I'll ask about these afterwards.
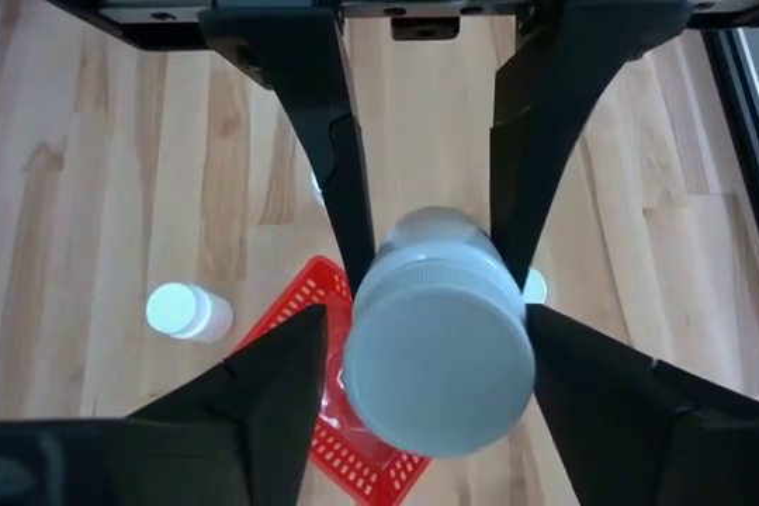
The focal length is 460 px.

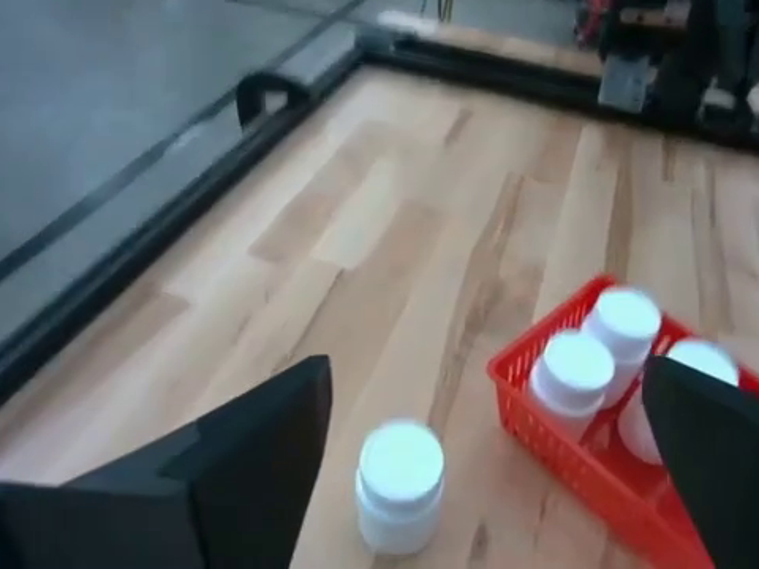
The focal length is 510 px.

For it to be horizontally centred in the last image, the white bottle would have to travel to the left.
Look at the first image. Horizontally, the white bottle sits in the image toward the left.
